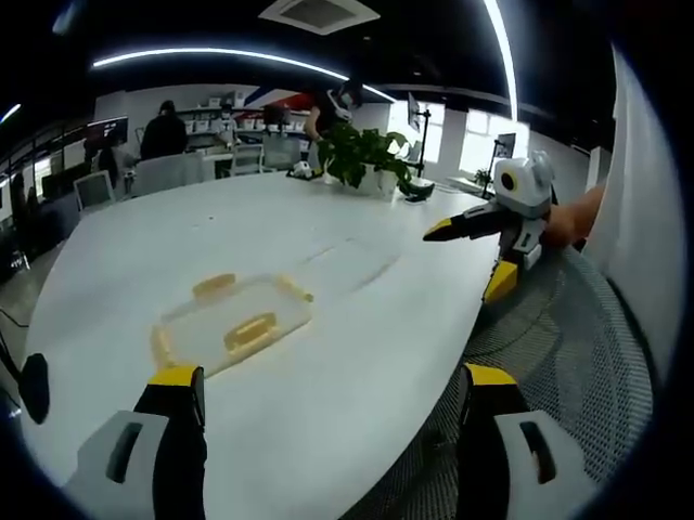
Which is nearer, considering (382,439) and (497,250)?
(382,439)

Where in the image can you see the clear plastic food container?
[233,322]

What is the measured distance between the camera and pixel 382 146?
2.547 ft

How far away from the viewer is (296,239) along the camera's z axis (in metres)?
0.451

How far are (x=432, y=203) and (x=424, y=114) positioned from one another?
159.9 cm

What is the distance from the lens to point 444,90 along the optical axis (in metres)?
3.721

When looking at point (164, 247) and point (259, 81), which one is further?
point (259, 81)

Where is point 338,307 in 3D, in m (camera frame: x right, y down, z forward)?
(-0.004, 0.057, 0.292)

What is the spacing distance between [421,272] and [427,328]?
14.5 centimetres

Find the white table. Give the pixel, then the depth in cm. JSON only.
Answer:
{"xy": [326, 369], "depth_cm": 20.6}

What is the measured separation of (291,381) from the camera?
188 millimetres

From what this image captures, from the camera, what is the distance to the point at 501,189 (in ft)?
0.775

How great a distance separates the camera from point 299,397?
0.175 meters

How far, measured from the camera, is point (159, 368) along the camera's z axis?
0.521ft

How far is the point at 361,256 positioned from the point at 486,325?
248 millimetres

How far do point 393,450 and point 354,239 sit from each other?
40.1 centimetres

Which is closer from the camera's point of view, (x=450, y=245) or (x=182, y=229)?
(x=182, y=229)

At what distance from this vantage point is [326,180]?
1023 millimetres

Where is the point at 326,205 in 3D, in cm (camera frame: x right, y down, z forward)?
(-4.7, -17.6, 68.9)
